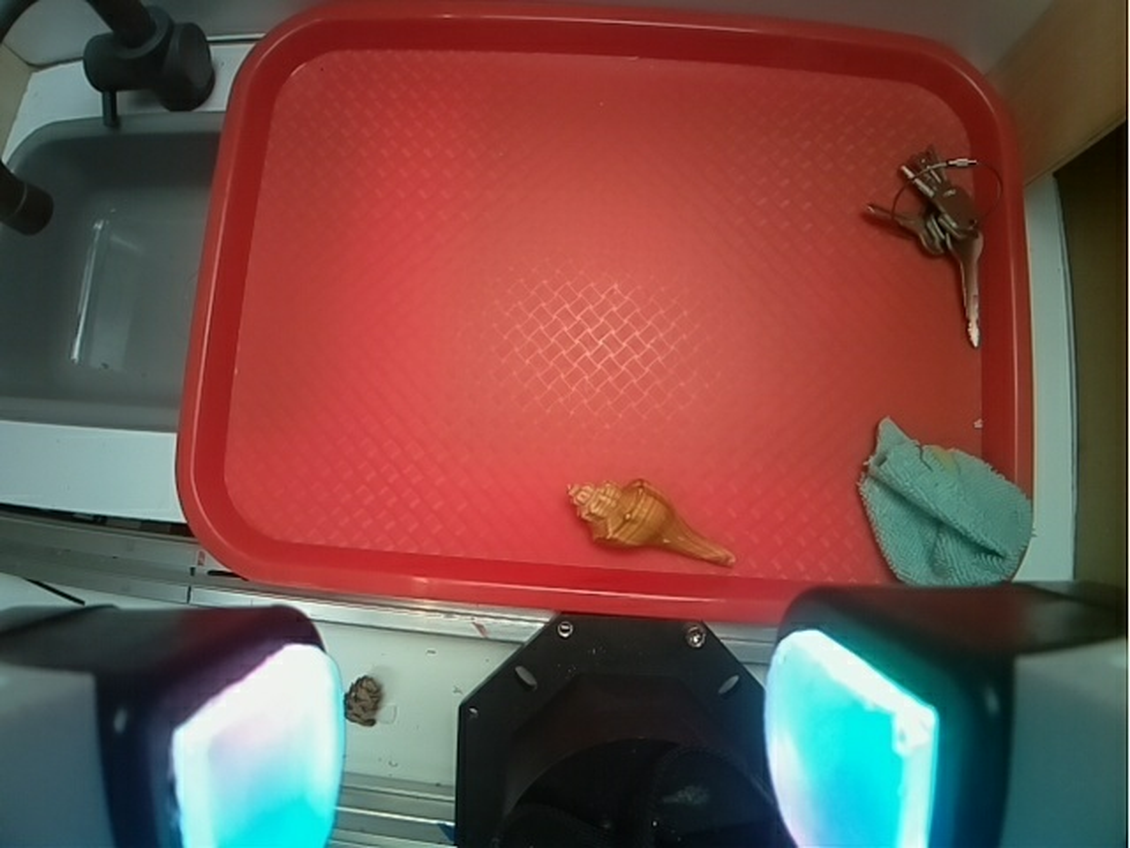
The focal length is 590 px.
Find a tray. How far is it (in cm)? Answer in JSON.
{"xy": [205, 352], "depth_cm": 29.4}
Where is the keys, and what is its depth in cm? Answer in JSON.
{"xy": [940, 221], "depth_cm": 27.9}
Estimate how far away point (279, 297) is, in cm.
30.7
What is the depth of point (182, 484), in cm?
28.8
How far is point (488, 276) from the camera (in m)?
0.301
